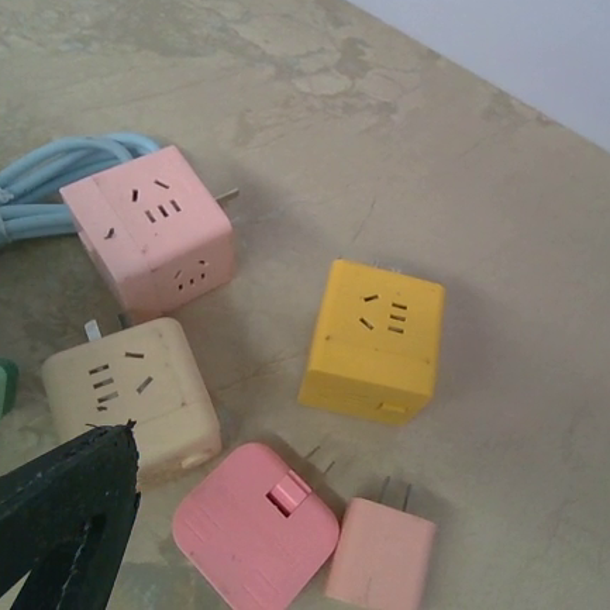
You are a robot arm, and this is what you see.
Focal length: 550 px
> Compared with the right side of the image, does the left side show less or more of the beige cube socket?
More.
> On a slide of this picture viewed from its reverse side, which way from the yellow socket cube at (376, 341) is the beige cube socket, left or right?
Right.
